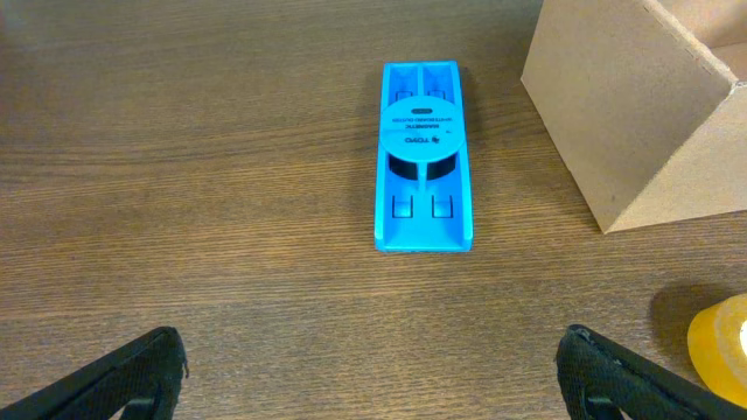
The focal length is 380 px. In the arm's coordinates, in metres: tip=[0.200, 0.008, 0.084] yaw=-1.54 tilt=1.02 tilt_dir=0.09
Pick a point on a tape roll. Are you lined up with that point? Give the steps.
Tape roll: at (717, 334)
Where the gripper would land if it went straight down: (392, 392)
Gap right in the image ≈ 0.142 m
Gap up in the image ≈ 0.020 m
Image right, in the arm's axes = (cos(yaw), sin(yaw)) = (cos(-1.54), sin(-1.54)) = (0.031, -1.000)
Image up, in the arm's axes = (-sin(yaw), cos(yaw)) = (1.000, 0.031)
Move = gap right * image right + gap up * image up = 0.142 * (0.031, -1.000) + 0.020 * (1.000, 0.031) = (0.024, -0.141) m
Target = tip + move = (0.200, 0.008) + (0.024, -0.141) = (0.224, -0.133) m
Distance to move = sqrt(0.024^2 + (-0.141)^2) = 0.143 m
Lined up (within 0.02 m)? 0.143 >= 0.02, so no
